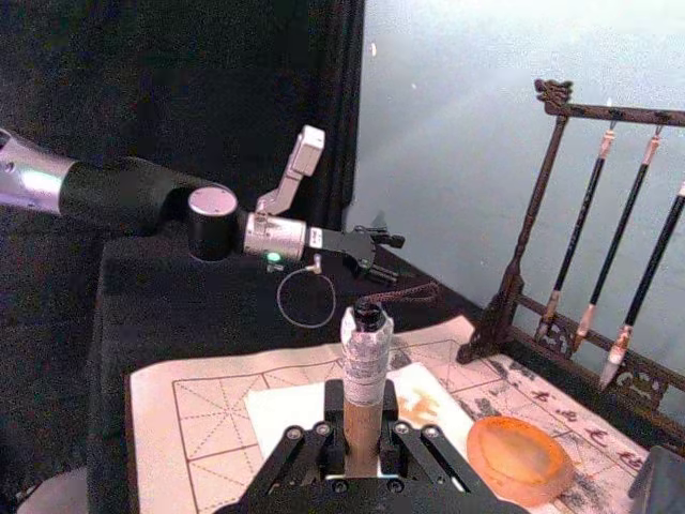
farther from camera (the brush near (366, 348) vs the inkstone near (521, 458)) = The inkstone
the brush near (366, 348) / the inkstone near (521, 458) distance = 36.7 cm
sensor-to-spot at (163, 381) distance = 45.9 cm
camera range to the spot at (413, 373) = 53.0 cm
the spot at (263, 236) z distance from camera = 53.6 cm
